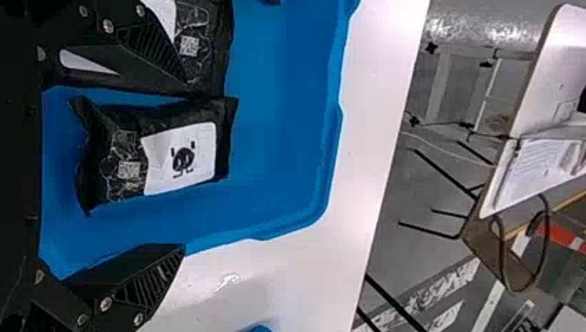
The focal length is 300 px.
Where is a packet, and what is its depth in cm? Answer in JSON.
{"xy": [156, 157], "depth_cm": 21.6}
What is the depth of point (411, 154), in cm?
183.6
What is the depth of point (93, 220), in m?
0.245
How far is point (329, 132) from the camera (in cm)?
28.0
